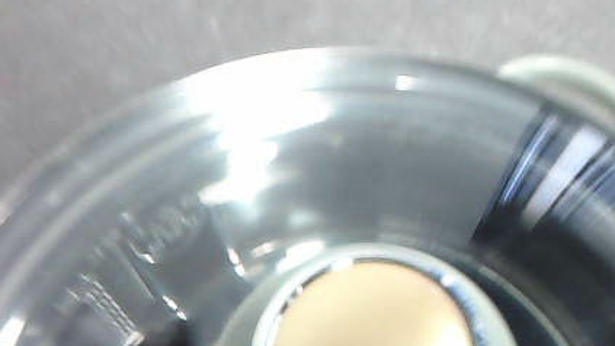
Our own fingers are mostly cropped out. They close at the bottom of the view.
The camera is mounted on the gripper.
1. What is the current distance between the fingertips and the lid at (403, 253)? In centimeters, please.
1.8 cm
